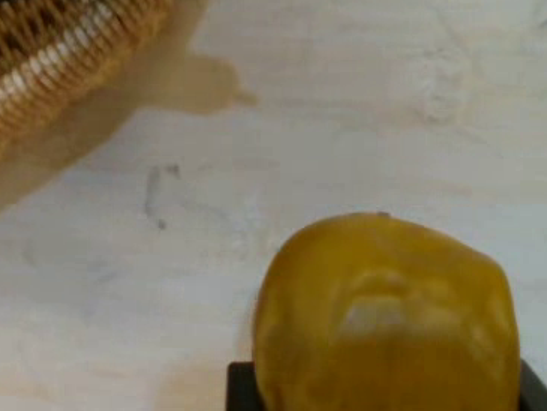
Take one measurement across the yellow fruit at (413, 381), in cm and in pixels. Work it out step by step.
Actual size ≈ 4.5 cm
Edge pixels: (257, 381), (519, 381)
Apparent size = 519 - 257 = 262 px
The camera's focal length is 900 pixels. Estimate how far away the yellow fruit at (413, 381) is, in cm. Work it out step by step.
Distance = focal length × actual size / apparent size = 900 × 4.5 / 262 = 15.5 cm
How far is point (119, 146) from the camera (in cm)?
29.9
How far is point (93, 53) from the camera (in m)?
0.238
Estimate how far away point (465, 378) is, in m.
0.151
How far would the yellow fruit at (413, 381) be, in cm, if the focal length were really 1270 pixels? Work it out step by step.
Distance = focal length × actual size / apparent size = 1270 × 4.5 / 262 = 21.8 cm
